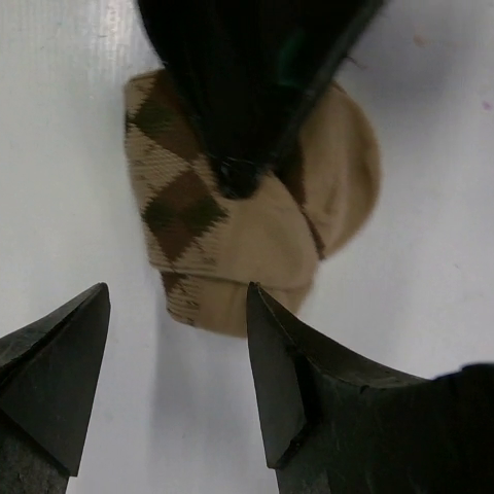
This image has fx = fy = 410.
### How far off is the fabric at column 213, row 244 from the hand's fingertips (m)? No need to be exact. Tell me briefly.
Looks like 0.02 m.

